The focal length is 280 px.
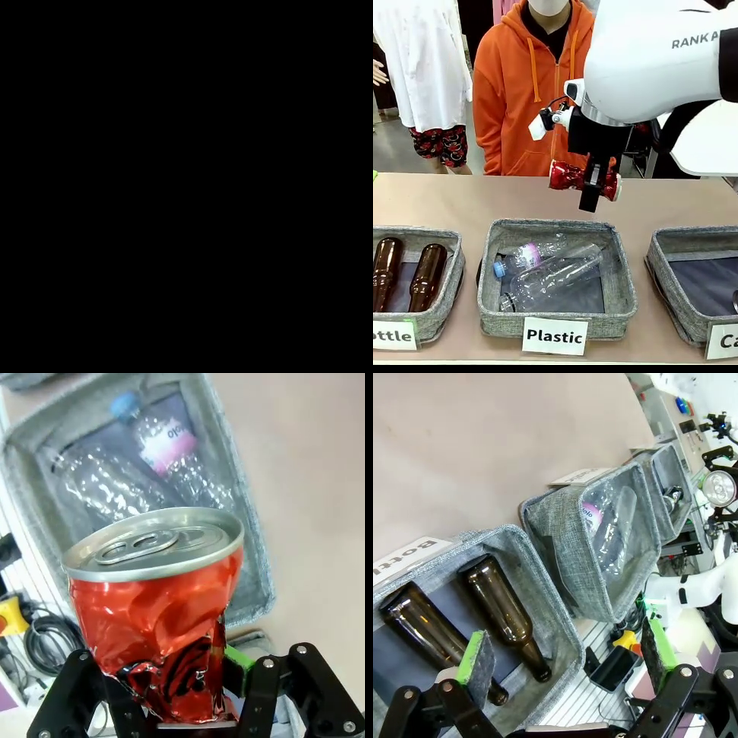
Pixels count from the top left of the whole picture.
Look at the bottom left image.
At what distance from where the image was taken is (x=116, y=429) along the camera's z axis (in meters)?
0.295

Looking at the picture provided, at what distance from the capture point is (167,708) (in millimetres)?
86

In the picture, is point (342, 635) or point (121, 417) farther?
point (342, 635)

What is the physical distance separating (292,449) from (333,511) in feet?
0.347

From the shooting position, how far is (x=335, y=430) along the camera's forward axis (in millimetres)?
311

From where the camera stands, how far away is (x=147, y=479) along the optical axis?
0.288 m

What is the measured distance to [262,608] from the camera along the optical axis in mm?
279

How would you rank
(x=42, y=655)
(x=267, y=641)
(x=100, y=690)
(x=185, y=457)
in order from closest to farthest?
(x=100, y=690), (x=185, y=457), (x=267, y=641), (x=42, y=655)

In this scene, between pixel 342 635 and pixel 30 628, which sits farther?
pixel 30 628

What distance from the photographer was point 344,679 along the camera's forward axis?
1.440 feet

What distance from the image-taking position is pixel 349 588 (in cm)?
38.0

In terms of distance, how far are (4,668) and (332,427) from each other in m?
0.853

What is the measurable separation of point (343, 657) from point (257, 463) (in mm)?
378

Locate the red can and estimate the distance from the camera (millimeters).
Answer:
(154, 600), 82 millimeters

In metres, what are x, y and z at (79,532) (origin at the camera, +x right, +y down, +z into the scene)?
(-0.130, -0.029, 0.330)

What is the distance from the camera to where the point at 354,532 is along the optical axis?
35.3 cm

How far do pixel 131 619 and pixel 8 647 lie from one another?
65.7 cm

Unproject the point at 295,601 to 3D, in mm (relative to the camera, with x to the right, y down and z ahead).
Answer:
(170, 68, 384)
